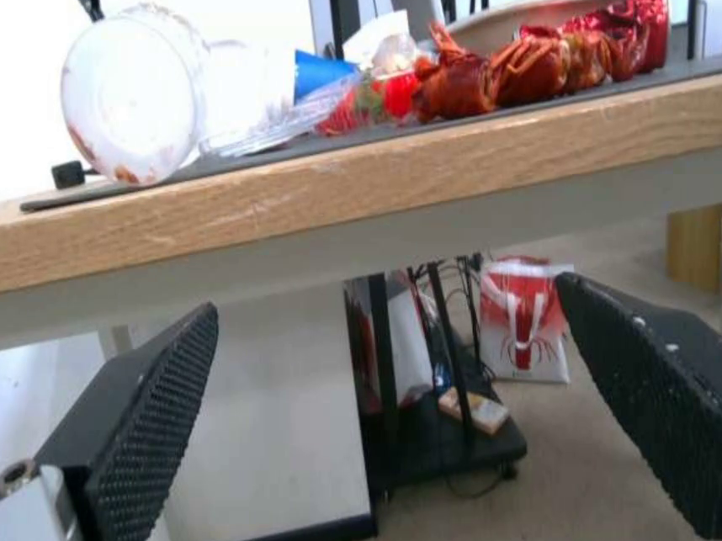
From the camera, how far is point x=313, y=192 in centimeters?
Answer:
16.8
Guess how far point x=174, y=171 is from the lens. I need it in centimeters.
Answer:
21.2
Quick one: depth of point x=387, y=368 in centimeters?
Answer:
105.1
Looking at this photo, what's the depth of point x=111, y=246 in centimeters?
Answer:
16.6
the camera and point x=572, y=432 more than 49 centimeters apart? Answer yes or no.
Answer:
Yes.
